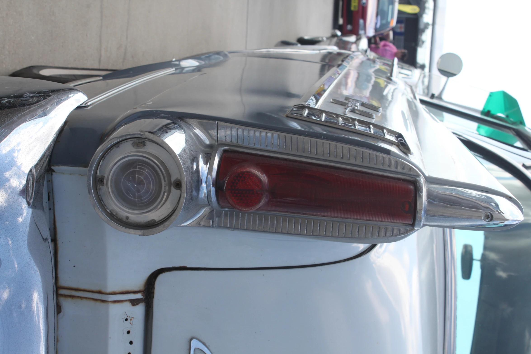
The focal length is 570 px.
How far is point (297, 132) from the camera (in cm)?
66.7
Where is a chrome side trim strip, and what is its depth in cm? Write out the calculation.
Location: (310, 148)
Endpoints: (217, 130), (420, 173)
Span in pixels = sqrt((420 - 217)^2 + (173 - 130)^2) = 208 px
Physical span ≈ 24.3 cm
Distance = focal length * physical span / span in pixels = 570 * 24.3 / 208 = 66.6 cm
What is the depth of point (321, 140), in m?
0.666
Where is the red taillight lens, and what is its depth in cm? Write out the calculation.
Location: (311, 189)
Endpoints: (217, 177), (413, 204)
Span in pixels = sqrt((413 - 217)^2 + (204 - 177)^2) = 198 px
Physical span ≈ 23.4 cm
Distance = focal length * physical span / span in pixels = 570 * 23.4 / 198 = 67.4 cm
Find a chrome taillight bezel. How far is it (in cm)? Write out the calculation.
Location: (325, 159)
Endpoints: (211, 167), (424, 208)
Span in pixels = sqrt((424 - 211)^2 + (208 - 167)^2) = 217 px
Physical span ≈ 25.8 cm
Distance = focal length * physical span / span in pixels = 570 * 25.8 / 217 = 67.8 cm
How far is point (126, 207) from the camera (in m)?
0.652
